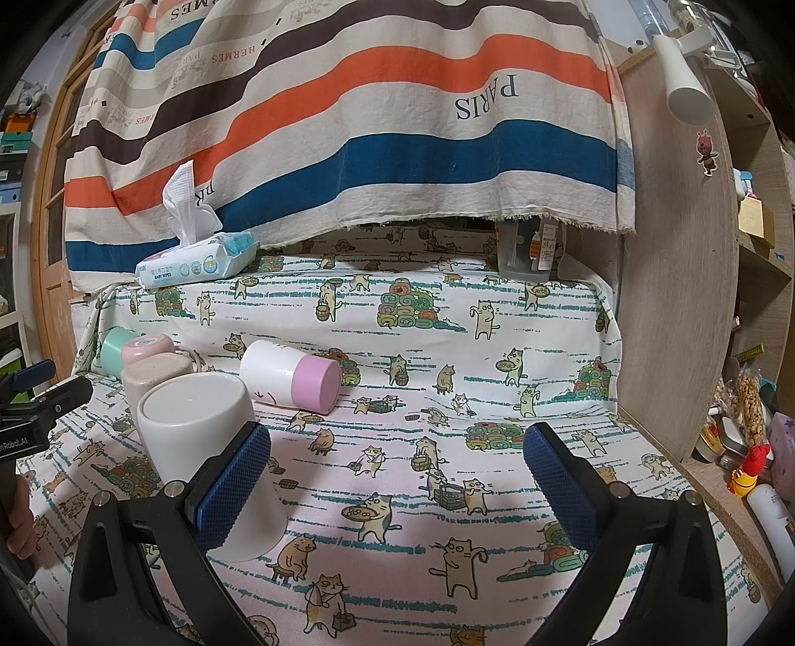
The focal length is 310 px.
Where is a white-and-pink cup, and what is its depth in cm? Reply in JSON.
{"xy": [291, 374], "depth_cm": 32.3}
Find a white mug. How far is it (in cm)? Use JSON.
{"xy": [198, 427], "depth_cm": 12.6}
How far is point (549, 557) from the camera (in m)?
0.151
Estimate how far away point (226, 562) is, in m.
0.139
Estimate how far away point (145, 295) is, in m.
0.402
